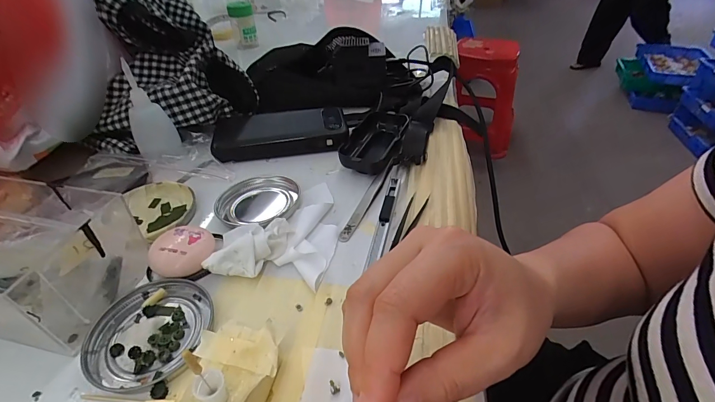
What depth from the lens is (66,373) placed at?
0.225 metres

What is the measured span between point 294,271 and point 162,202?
0.171 m

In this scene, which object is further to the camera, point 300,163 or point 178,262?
point 300,163

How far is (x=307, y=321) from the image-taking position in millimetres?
249

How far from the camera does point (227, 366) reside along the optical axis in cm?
19.3

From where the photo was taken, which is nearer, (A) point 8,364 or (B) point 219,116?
(A) point 8,364

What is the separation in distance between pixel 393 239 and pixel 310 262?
0.074 m

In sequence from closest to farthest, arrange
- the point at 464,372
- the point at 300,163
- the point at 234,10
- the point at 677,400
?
1. the point at 464,372
2. the point at 677,400
3. the point at 300,163
4. the point at 234,10

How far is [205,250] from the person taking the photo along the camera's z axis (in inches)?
10.99

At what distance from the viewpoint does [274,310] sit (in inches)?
10.14

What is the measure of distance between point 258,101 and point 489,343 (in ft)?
1.393

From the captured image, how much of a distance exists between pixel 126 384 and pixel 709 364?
12.54 inches

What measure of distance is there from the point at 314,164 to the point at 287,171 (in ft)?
0.103

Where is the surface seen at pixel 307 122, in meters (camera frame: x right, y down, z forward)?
(-0.059, -0.093, 0.419)

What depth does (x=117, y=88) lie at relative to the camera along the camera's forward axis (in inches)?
16.50

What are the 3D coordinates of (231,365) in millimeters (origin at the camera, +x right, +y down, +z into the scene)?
(-69, 90, 193)

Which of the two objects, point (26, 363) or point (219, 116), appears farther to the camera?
point (219, 116)

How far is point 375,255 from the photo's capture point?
0.290m

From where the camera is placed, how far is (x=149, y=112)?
382 millimetres

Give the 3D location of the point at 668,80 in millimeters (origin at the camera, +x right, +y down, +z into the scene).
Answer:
(1900, -733, 2149)

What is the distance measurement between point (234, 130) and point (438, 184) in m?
0.249

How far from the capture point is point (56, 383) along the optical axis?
0.724 feet

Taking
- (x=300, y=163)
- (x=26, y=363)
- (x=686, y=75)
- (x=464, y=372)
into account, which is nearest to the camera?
(x=464, y=372)
